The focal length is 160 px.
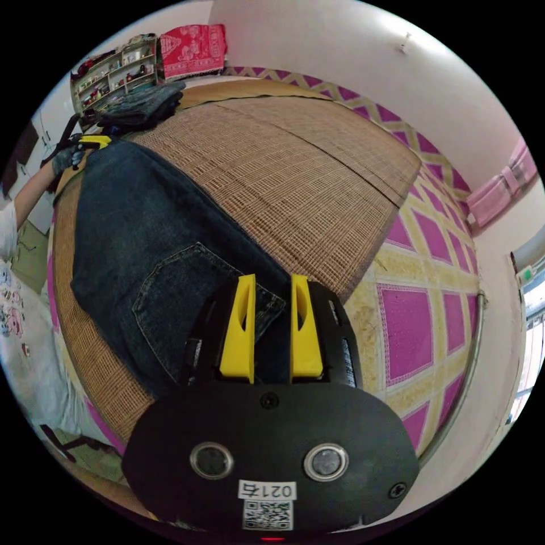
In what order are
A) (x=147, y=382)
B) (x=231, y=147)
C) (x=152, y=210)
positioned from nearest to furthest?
(x=147, y=382) → (x=152, y=210) → (x=231, y=147)

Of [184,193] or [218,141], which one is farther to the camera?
[218,141]

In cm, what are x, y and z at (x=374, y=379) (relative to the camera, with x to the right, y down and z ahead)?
(17.5, 18.0, 21.3)

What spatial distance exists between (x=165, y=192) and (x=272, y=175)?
0.762ft

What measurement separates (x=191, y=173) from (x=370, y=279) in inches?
17.21

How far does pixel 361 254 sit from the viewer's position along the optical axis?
279 mm

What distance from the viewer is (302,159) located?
362mm

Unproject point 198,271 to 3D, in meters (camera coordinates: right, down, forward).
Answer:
(-0.108, -0.007, 0.214)

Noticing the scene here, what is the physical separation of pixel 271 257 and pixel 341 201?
230mm

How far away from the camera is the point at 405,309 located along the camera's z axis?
26.8 centimetres

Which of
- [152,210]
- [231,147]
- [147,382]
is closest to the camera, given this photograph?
[147,382]

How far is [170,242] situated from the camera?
22.3 centimetres

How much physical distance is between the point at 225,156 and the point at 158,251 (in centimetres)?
28.1

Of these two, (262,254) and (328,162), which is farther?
(328,162)

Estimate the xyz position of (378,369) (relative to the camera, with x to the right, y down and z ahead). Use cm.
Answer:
(18.4, 16.5, 22.0)

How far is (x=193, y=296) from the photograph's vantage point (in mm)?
202

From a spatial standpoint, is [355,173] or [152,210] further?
[355,173]

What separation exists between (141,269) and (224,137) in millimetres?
440

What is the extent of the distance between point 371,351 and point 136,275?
1.339 feet

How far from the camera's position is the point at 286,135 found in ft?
1.34

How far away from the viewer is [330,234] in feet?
0.92

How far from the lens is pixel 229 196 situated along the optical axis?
27.5 cm

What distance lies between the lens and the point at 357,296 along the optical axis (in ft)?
0.84
